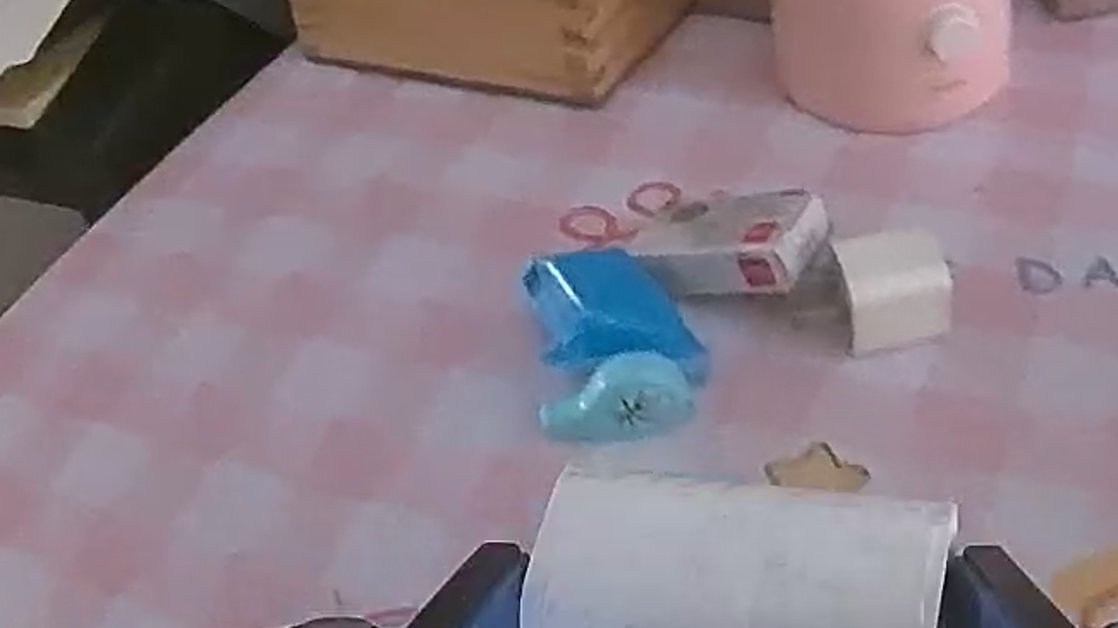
If someone dragged the small red-and-white box near (753, 244) to the white plug adapter, would that drag bring the object closer to the camera or farther from it?
=> closer
Does the blue punch have to move farther from or closer to the camera to get to the white plug adapter?
=> closer
Is the white cube near (893, 290) narrower than 0.02 metres or not? Reply YES or NO.
=> NO
With the white cube near (893, 290) as the reference, is the blue packet to its left or right in the image?
=> left
